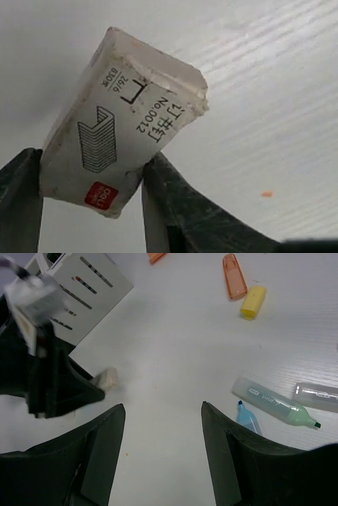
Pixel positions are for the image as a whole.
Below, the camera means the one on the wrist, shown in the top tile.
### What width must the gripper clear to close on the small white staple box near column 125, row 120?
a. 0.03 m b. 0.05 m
a

